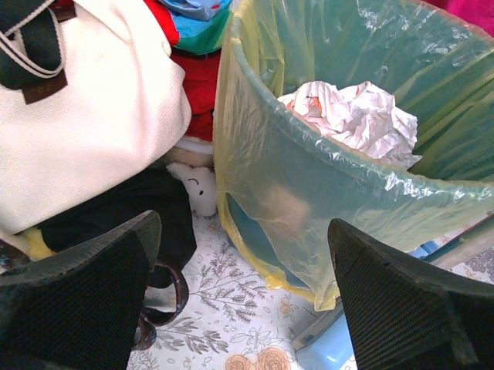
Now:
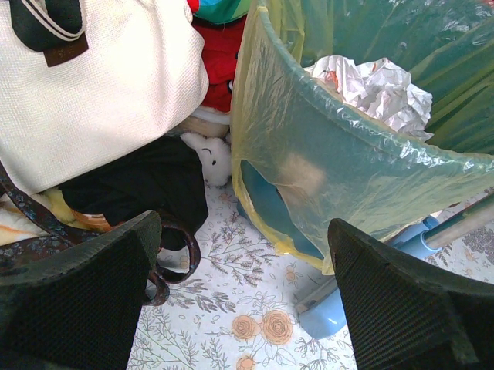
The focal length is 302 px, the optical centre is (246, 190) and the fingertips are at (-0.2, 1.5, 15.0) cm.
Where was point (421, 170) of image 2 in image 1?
[409, 202]
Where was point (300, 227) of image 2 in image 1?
[287, 264]
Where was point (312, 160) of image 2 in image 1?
[294, 194]
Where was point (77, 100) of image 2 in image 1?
[56, 136]
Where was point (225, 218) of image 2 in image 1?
[214, 250]
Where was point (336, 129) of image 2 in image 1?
[316, 161]
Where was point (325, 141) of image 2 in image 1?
[305, 174]
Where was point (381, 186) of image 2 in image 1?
[368, 219]
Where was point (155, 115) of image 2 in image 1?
[137, 148]
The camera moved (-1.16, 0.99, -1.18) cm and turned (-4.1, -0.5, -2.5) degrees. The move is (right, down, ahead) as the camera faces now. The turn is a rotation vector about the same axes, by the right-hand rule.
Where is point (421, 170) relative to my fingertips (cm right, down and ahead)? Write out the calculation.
Match in image 1: (409, 202)
Lens distortion: small
With the camera's turn undone = (409, 202) rotated by (4.1, 0.5, 2.5) degrees = (412, 188)
Disparity in y = 188 − 170 = 18 px
Pixels from centre = 188 − 190 = -2 px
Depth = (focal length × move down − pixels from centre × move ahead) ÷ disparity = (302 × 0.99 − (-2) × (-1.18)) ÷ 18 = (298.98 − 2.36) ÷ 18 = 296.62 ÷ 18 = 16.5 cm
Right of the camera = (x − centre x) × depth ÷ focal length = (421 − 246) × 16.5 ÷ 302 = 9.6 cm
Down from the camera = (y − centre y) × depth ÷ focal length = (170 − 190) × 16.5 ÷ 302 = -1.1 cm
From the fingertips = (right, down, depth) − fingertips = (9.6, -1.1, 16.5) − (-0.2, 1.5, 15.0) = (9.8, -2.6, 1.5) cm
Would closing now pinch that exact spot? no
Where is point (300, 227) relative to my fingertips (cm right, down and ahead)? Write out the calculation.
Match in image 1: (287, 264)
Lens distortion: small, but the point shifts too little to triangulate reliably
Estimated depth ≈ 23.4 cm
Right of the camera = (x − centre x) × depth ÷ focal length = (300 − 246) × 23.4 ÷ 302 = 4.2 cm
Down from the camera = (y − centre y) × depth ÷ focal length = (227 − 190) × 23.4 ÷ 302 = 2.9 cm
From the fingertips = (right, down, depth) − fingertips = (4.2, 2.9, 23.4) − (-0.2, 1.5, 15.0) = (4.4, 1.4, 8.4) cm
Would closing now pinch that exact spot? no
